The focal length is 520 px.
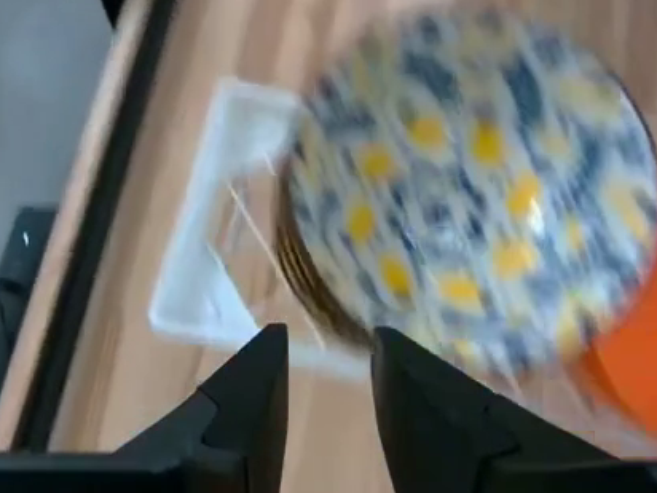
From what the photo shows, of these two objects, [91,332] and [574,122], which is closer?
[574,122]

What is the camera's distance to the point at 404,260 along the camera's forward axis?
0.649 ft

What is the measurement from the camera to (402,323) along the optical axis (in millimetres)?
192

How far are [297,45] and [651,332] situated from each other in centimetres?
35.0

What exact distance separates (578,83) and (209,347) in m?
0.302

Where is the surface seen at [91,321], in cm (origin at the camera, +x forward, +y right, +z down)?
(38.6, -18.4, 5.8)

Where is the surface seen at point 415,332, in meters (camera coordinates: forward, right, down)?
(0.191, 0.031, 0.032)

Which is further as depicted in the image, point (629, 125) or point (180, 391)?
point (180, 391)

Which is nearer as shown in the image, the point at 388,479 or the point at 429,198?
the point at 429,198

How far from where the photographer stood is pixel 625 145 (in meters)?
0.187

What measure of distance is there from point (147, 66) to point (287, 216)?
1.039 feet

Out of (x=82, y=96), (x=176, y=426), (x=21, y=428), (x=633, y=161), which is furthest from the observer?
(x=82, y=96)

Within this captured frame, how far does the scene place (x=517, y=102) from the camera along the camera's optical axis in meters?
0.201

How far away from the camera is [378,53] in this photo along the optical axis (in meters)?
0.204

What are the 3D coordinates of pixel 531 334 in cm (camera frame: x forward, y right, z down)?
(18.9, 7.2, 3.2)

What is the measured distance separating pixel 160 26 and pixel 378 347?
43.5 cm

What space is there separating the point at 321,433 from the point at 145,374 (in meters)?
0.141

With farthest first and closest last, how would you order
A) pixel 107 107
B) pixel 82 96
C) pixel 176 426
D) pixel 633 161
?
pixel 82 96, pixel 107 107, pixel 633 161, pixel 176 426

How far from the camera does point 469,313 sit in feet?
0.640

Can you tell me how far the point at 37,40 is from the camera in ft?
4.270

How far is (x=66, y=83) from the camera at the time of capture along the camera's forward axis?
127.8 cm

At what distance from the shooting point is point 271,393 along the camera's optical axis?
0.073 meters

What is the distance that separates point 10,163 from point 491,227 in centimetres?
133.6
